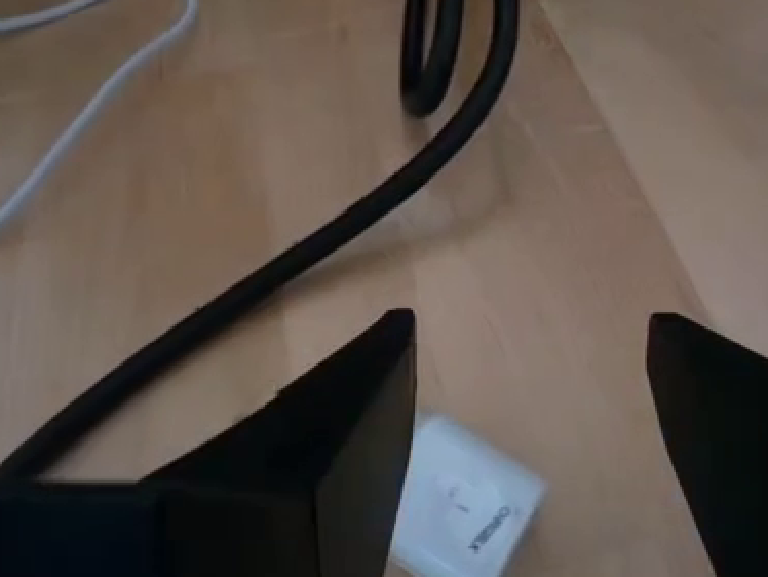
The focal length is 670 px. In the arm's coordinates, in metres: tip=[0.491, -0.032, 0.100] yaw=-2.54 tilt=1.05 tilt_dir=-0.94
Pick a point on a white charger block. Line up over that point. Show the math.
White charger block: pixel (467, 506)
Where the gripper would land: (523, 469)
Error right in the image ≈ -0.013 m
Error up in the image ≈ -0.009 m
Image right, in the arm's axes = (cos(yaw), sin(yaw)) = (cos(-2.54), sin(-2.54)) = (-0.824, -0.566)
Image up, in the arm's axes = (-sin(yaw), cos(yaw)) = (0.566, -0.824)
Move = error right × image right + error up × image up = -0.013 × (-0.824, -0.566) + (-0.009) × (0.566, -0.824) = (0.006, 0.015) m
Goal = tip + move = (0.491, -0.032) + (0.006, 0.015) = (0.497, -0.017) m
Length of the move = √(0.006² + 0.015²) = 0.016 m
Lined up before the move (within 0.02 m)? 0.016 < 0.02, so yes
